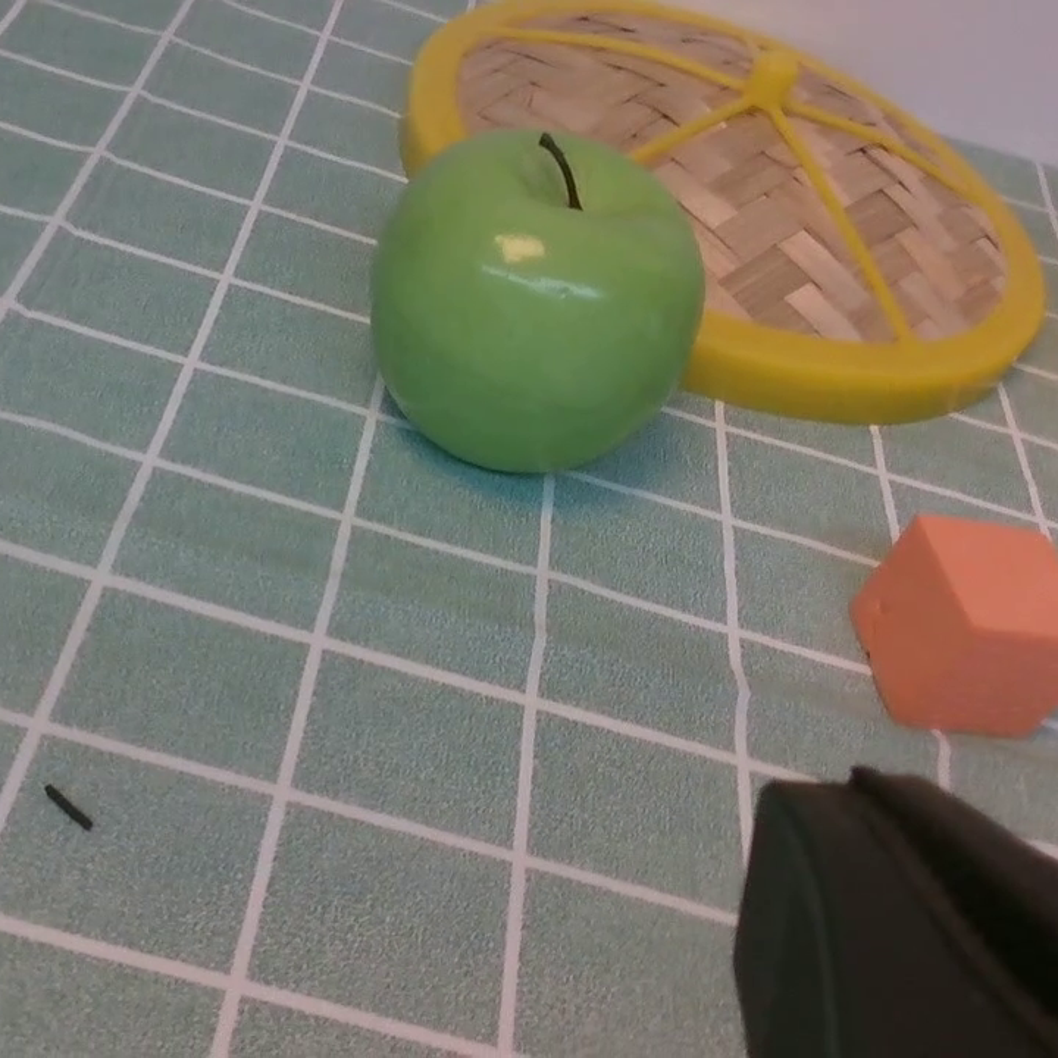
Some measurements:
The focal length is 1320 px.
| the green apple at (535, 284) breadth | 0.078 m |
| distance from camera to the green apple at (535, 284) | 0.294 m |
